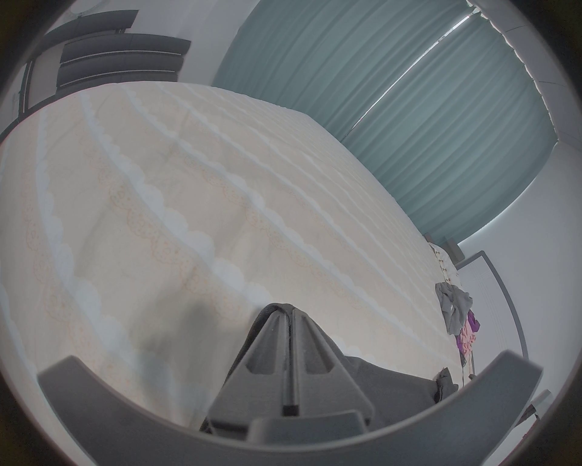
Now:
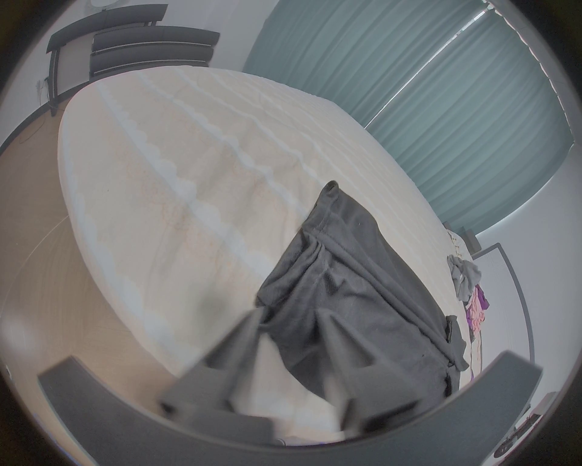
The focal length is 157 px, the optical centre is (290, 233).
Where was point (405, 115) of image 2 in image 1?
[384, 124]
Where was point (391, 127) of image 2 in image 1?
[370, 137]
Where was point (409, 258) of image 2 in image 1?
[401, 341]
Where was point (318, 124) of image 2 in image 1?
[276, 147]
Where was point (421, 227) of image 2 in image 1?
[413, 266]
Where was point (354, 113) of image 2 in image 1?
[330, 123]
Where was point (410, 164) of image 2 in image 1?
[391, 175]
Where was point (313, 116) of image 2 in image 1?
[272, 135]
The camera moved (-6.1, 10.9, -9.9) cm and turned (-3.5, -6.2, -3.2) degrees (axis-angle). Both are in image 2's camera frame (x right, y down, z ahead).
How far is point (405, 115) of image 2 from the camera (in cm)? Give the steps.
In image 1: (384, 124)
Lens distortion: too large to triangulate
Depth by eye: about 100.6 cm
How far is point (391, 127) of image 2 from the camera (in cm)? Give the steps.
In image 1: (370, 137)
Lens distortion: too large to triangulate
Depth by eye: about 113.6 cm
